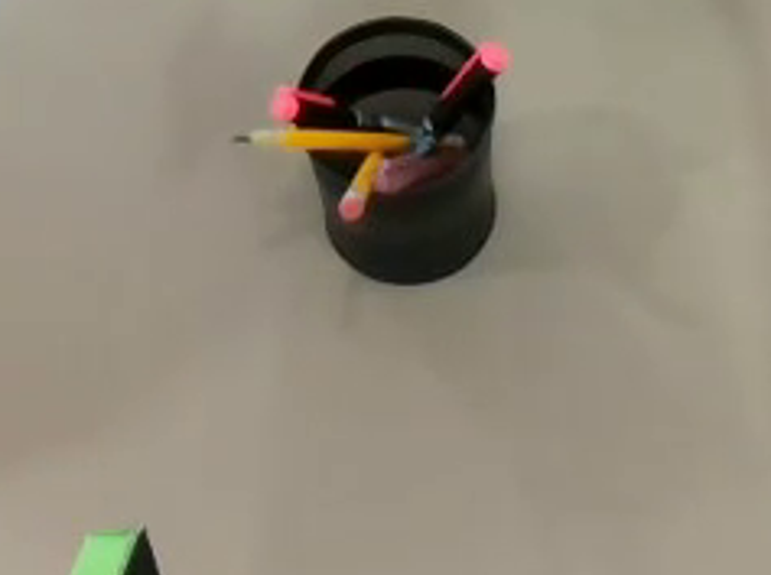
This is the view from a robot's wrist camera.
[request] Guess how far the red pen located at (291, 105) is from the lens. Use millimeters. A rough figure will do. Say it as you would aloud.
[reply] Four hundred sixty-seven millimetres.
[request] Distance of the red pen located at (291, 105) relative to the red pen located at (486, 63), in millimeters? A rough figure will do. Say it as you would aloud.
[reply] Seventy-nine millimetres.
